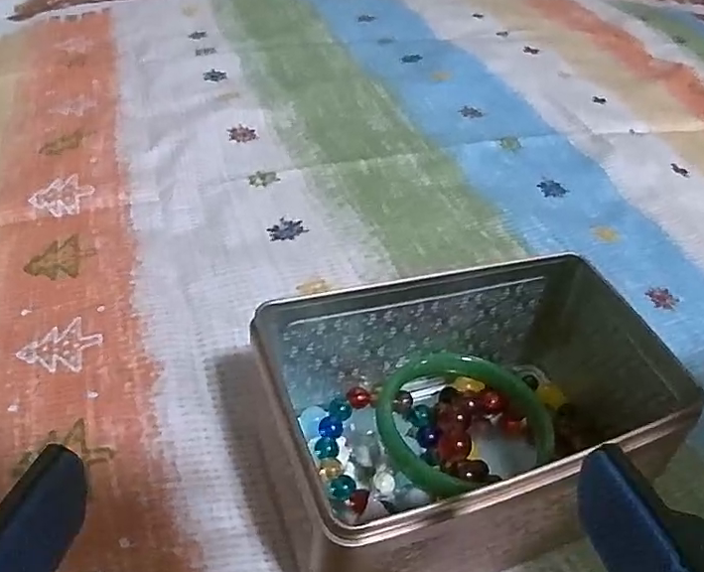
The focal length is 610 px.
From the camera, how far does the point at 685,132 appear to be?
509mm

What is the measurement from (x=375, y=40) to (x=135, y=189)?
1.108 feet

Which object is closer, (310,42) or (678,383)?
(678,383)

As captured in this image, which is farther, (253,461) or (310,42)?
(310,42)

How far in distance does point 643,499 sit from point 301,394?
6.62 inches

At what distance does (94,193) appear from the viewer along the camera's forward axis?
14.40 inches

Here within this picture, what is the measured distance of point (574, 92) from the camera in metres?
0.54

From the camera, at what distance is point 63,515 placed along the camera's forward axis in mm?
96

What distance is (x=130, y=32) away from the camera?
22.76 inches

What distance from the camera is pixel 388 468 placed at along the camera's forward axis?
219 millimetres

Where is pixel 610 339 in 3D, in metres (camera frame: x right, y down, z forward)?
(0.106, 0.022, 0.233)

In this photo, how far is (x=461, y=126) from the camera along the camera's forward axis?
0.47 meters

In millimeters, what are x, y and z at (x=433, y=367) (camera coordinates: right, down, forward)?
(35, 35, 259)

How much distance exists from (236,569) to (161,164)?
28.4 centimetres

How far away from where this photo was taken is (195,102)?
1.528 feet

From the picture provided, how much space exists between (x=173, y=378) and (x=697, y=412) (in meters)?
0.21

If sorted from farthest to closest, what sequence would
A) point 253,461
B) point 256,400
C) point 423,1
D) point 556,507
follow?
point 423,1 → point 256,400 → point 253,461 → point 556,507

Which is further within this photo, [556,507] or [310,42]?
[310,42]

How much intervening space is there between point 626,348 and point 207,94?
0.39 m

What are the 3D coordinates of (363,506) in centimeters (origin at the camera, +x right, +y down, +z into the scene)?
(0.5, 8.0, 21.1)

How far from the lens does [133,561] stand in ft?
0.63

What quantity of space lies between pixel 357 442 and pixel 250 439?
0.04m

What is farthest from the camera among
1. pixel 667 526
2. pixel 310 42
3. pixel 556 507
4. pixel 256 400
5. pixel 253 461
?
pixel 310 42
